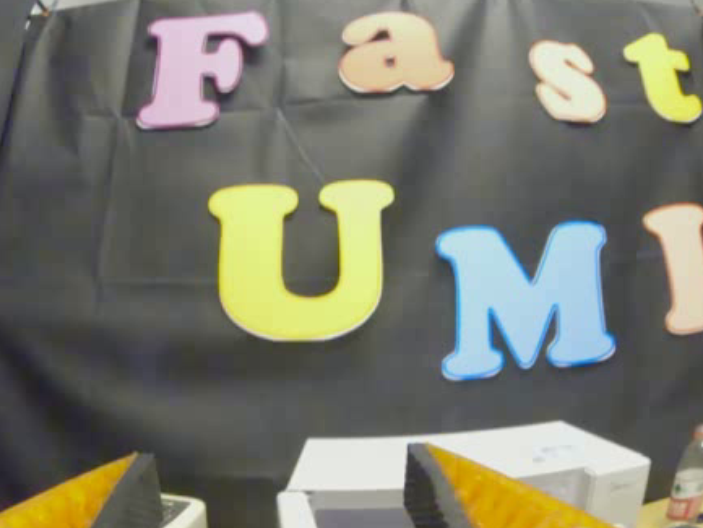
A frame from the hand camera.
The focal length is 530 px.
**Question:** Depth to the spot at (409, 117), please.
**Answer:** 1052 mm

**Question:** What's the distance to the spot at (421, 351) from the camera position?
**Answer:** 932 mm

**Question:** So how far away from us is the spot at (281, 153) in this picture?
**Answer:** 1015 mm

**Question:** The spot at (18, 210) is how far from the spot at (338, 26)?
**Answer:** 880 mm

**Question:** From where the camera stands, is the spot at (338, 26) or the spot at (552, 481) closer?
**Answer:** The spot at (552, 481)

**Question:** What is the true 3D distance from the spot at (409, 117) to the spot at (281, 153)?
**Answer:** 286 mm

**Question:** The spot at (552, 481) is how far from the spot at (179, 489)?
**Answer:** 647 mm

